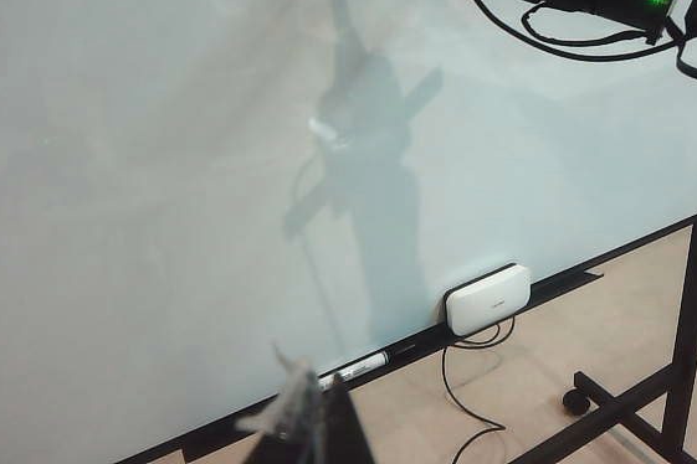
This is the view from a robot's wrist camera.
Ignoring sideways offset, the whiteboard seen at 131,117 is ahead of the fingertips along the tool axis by 38.0 centimeters.
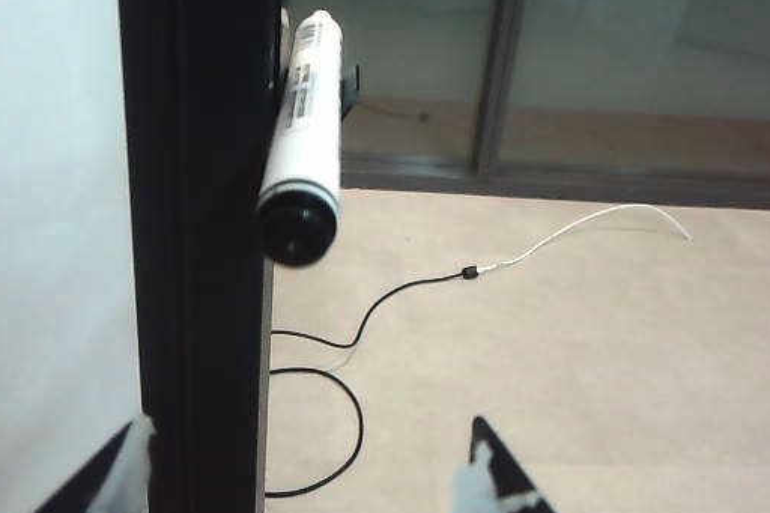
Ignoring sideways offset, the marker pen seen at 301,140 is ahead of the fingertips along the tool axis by 5.7 centimeters.
